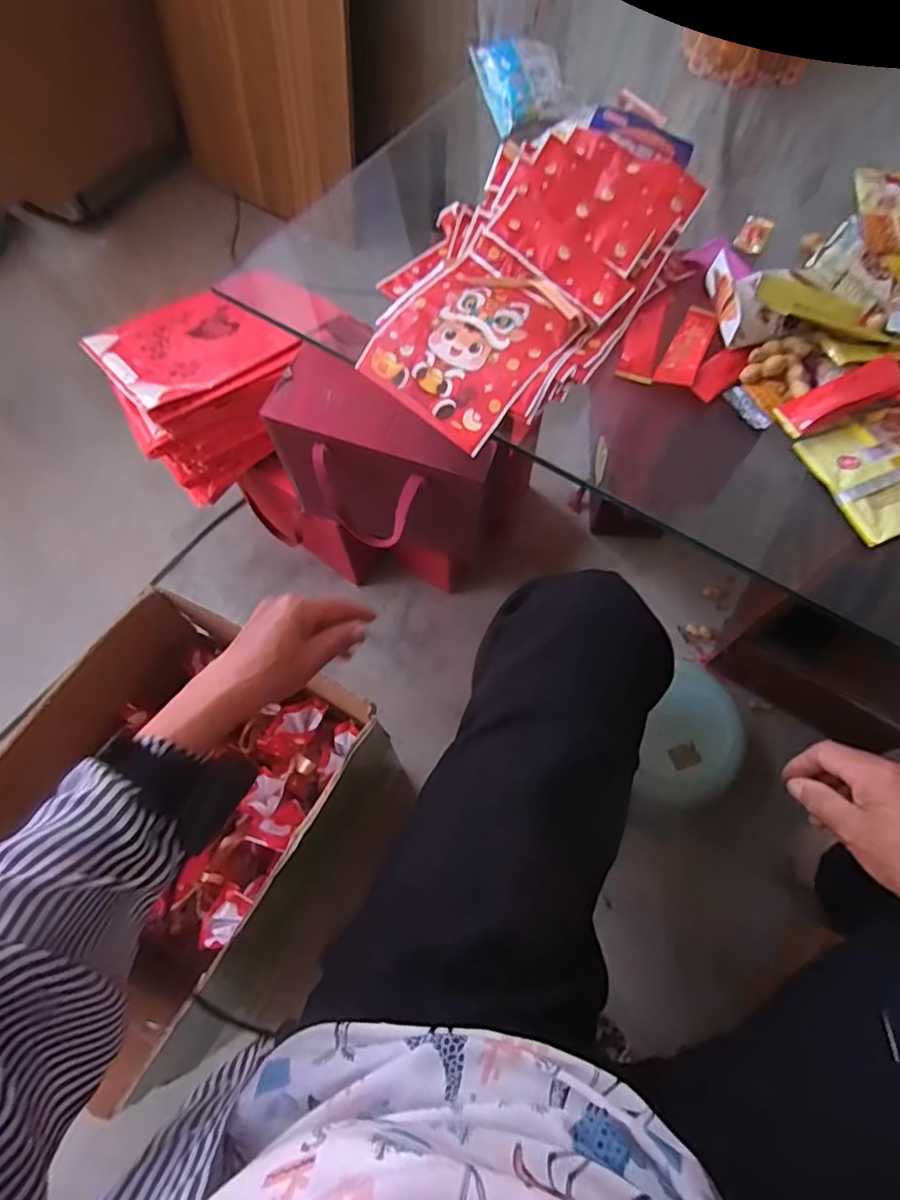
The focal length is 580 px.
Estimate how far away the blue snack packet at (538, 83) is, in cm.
67.0
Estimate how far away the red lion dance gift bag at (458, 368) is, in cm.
52.0
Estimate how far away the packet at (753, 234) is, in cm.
59.6
